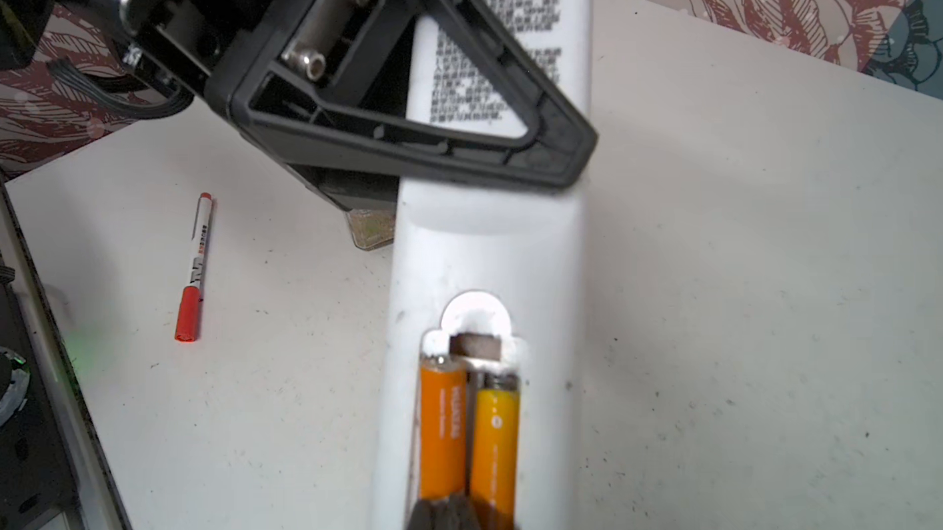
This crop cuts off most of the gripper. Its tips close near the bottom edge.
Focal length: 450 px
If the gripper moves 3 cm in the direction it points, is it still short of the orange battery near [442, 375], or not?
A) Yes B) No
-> B)
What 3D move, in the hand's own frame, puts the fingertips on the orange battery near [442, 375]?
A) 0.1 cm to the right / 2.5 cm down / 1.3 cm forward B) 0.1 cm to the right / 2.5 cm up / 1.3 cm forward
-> B)
